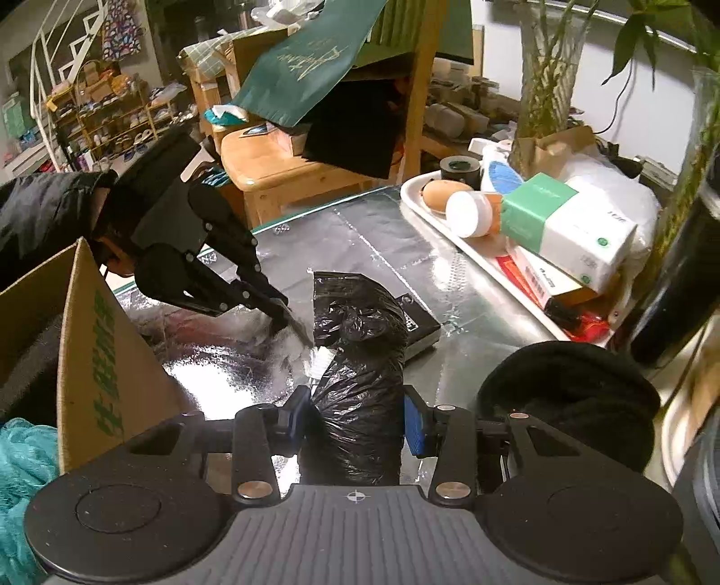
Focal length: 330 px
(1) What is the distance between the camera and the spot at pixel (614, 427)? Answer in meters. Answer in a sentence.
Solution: The spot at pixel (614, 427) has a depth from the camera of 0.150 m.
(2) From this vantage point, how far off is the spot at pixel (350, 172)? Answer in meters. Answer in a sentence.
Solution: The spot at pixel (350, 172) sits 0.653 m from the camera.
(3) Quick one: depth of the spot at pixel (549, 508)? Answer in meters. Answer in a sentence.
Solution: The depth at the spot at pixel (549, 508) is 0.046 m.
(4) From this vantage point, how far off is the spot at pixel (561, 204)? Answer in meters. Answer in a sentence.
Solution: The distance from the camera to the spot at pixel (561, 204) comes out to 0.282 m.
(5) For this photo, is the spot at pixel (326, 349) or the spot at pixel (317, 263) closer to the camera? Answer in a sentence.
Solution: The spot at pixel (326, 349) and the spot at pixel (317, 263) differ in depth, and the closer of them is the spot at pixel (326, 349).
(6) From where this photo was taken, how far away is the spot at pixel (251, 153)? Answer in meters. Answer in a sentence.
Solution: Measured from the camera, the spot at pixel (251, 153) is 0.691 m away.
